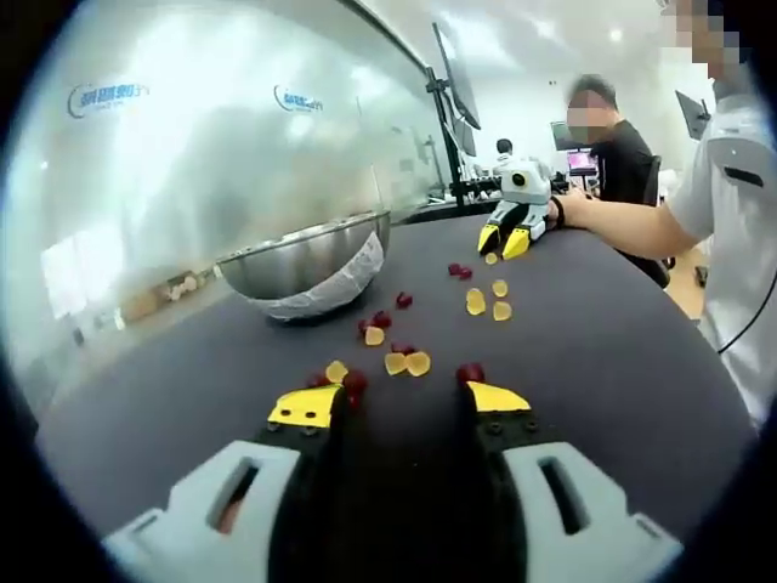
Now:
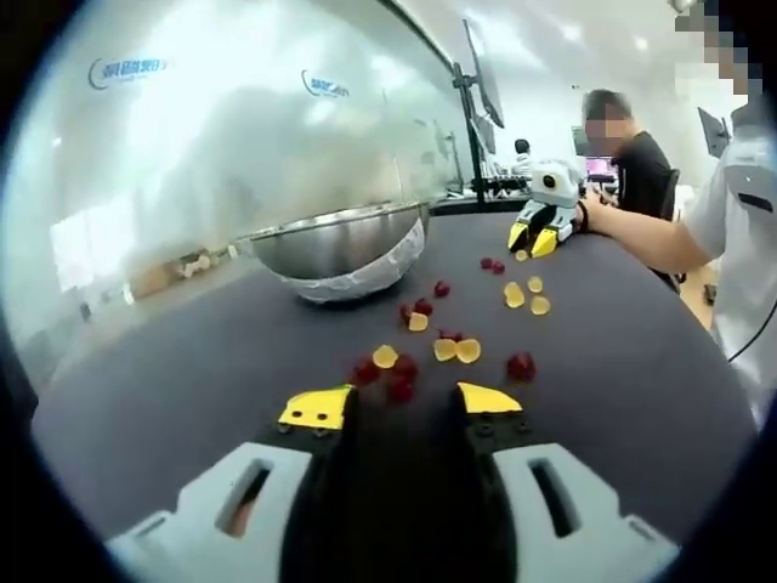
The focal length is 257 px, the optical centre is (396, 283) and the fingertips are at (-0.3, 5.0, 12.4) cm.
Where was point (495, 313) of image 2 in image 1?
[456, 322]
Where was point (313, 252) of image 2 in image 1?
[275, 271]
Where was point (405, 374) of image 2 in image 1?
[355, 388]
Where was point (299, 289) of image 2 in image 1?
[264, 309]
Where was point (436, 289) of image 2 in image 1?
[398, 301]
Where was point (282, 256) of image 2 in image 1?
[248, 278]
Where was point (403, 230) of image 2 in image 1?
[358, 244]
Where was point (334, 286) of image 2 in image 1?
[294, 304]
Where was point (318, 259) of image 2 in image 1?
[280, 278]
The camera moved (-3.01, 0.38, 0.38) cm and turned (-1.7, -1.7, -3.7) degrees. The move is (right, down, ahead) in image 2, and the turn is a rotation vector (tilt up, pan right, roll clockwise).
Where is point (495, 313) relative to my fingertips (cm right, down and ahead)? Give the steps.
Match in image 1: (456, 322)
Lens distortion: too large to triangulate
Depth by eye ≈ 20.4 cm
Right of the camera ≈ 8.4 cm
Down from the camera ≈ 2.6 cm
Offset = (right, down, depth) - fingertips = (8.4, 2.6, 20.4) - (-0.3, 5.0, 12.4) = (8.7, -2.4, 8.0) cm
Would closing now pinch that exact spot? no
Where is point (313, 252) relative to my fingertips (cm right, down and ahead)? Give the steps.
Match in image 1: (275, 271)
Lens distortion: too large to triangulate
Depth by eye ≈ 19.3 cm
Right of the camera ≈ -6.5 cm
Down from the camera ≈ -2.4 cm
Offset = (right, down, depth) - fingertips = (-6.5, -2.4, 19.3) - (-0.3, 5.0, 12.4) = (-6.2, -7.4, 6.9) cm
Would closing now pinch that exact spot? no
